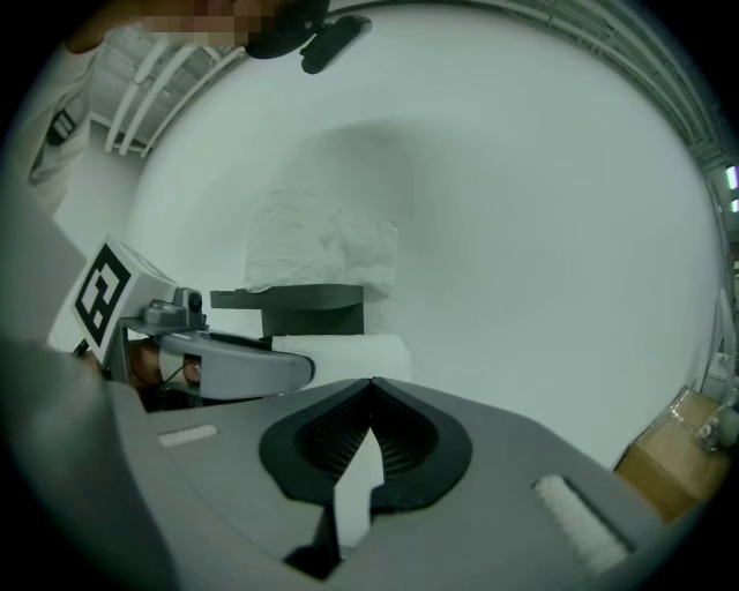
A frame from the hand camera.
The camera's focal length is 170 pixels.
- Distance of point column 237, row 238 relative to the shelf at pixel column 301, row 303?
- 24.1 cm
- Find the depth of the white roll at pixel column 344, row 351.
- 13.4 cm
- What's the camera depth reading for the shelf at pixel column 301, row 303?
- 13.3 cm
